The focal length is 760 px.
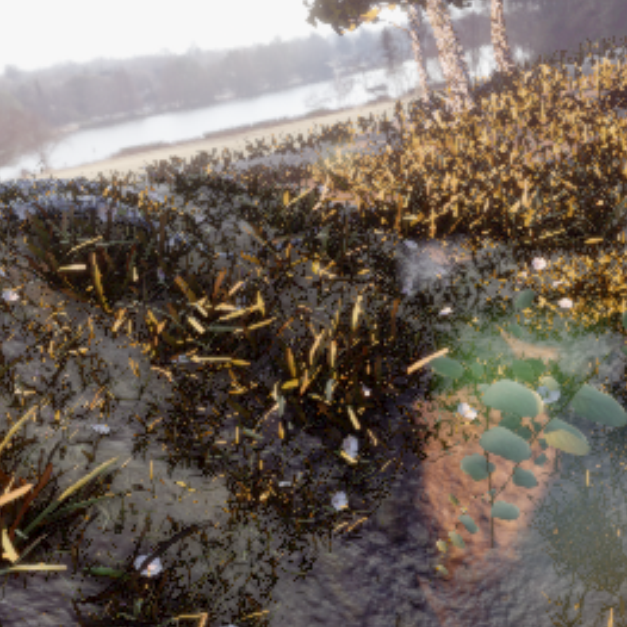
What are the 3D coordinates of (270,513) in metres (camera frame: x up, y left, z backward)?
(-2.00, 0.40, -8.40)

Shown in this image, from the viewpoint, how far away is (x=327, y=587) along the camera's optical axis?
803cm

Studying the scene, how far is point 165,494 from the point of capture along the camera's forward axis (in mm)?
7943

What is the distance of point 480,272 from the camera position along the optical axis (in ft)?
45.2

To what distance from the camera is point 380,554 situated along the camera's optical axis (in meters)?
8.58

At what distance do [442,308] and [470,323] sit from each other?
22.1 inches

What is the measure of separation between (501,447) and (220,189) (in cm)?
864

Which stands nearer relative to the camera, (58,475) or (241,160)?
(58,475)

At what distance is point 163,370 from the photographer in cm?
922

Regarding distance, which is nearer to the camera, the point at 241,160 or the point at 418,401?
the point at 418,401

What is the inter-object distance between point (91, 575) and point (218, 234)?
19.7ft

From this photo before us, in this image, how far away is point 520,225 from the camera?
1530 cm

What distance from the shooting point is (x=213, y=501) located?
813 cm

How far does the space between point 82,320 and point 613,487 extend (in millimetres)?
6659

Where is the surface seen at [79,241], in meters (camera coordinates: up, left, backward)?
(1.05, 3.11, -10.59)

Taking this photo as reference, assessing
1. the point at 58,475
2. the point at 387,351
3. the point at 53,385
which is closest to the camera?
the point at 58,475

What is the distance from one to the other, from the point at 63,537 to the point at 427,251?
908 cm

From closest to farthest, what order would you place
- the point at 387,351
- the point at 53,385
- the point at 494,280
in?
the point at 53,385, the point at 387,351, the point at 494,280

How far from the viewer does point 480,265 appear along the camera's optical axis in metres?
14.2

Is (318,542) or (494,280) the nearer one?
(318,542)

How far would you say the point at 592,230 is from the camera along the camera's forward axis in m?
15.6

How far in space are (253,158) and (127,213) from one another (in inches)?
1105

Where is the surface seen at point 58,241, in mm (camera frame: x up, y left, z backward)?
(1078, 3472, -10839)
